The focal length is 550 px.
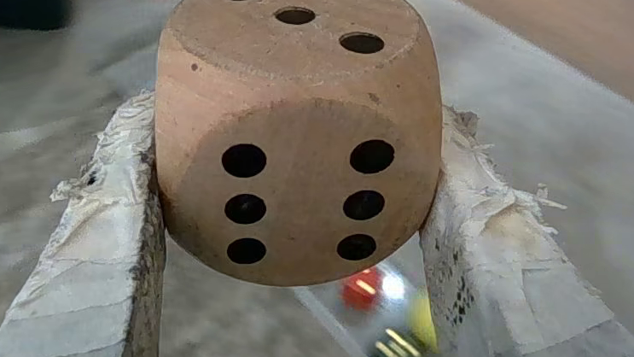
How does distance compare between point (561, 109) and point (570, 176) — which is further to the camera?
point (561, 109)

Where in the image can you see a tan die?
(298, 125)

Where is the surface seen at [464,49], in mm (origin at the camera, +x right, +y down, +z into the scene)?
(278, -249, 1092)

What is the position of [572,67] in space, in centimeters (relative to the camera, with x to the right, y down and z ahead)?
(46.0, -20.4, 106.1)

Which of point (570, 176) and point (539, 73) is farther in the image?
point (539, 73)

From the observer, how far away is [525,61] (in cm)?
107.0

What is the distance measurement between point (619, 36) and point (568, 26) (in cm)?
8.9

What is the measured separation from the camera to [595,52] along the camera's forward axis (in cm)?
109.2

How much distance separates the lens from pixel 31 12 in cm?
109.4

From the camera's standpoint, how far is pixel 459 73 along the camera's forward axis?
1.051m

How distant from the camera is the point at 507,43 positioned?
43.36 inches

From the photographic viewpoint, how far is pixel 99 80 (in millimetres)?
1038

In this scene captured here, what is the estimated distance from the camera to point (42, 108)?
3.252ft

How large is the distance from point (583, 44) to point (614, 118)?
197 millimetres

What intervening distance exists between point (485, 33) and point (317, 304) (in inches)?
26.25

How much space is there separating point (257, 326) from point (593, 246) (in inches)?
19.12

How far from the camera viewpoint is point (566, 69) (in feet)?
3.466
